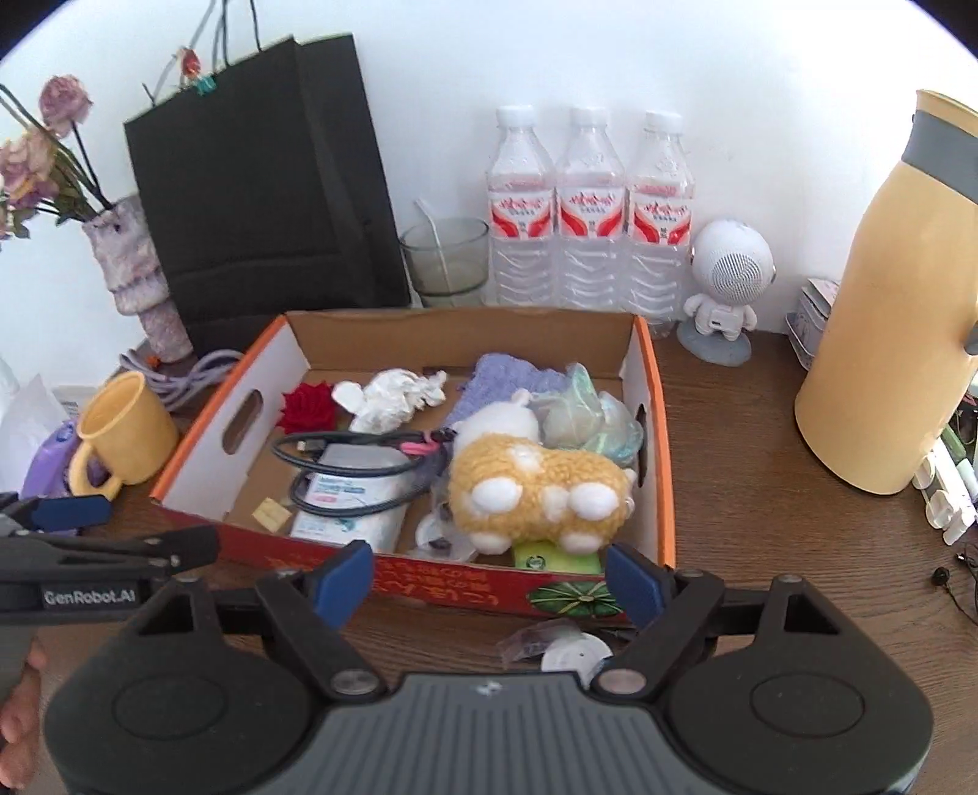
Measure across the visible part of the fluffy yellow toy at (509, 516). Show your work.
Actual span ≈ 6.9 cm
Edges: (483, 552), (557, 450)
Span in pixels = √((557 − 483)² + (552 − 450)²) = 126 px
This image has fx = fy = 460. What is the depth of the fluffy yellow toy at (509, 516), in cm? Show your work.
Distance from the camera = focal length × actual span / span in pixels = 460 × 6.9 / 126 = 25.2 cm
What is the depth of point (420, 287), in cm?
41.5
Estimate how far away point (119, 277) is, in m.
0.385
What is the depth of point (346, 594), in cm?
10.4
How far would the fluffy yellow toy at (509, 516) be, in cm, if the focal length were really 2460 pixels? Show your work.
Distance from the camera = focal length × actual span / span in pixels = 2460 × 6.9 / 126 = 134.7 cm
